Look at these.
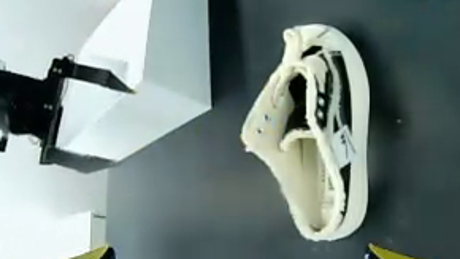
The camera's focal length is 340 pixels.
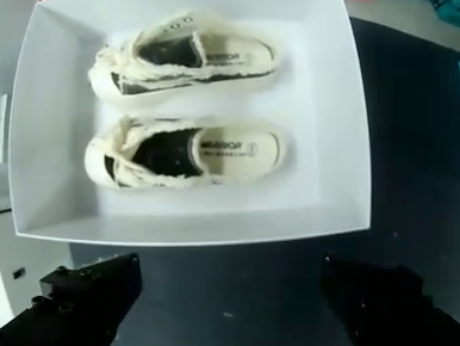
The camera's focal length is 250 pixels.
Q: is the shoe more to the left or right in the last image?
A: left
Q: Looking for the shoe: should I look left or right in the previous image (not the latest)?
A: right
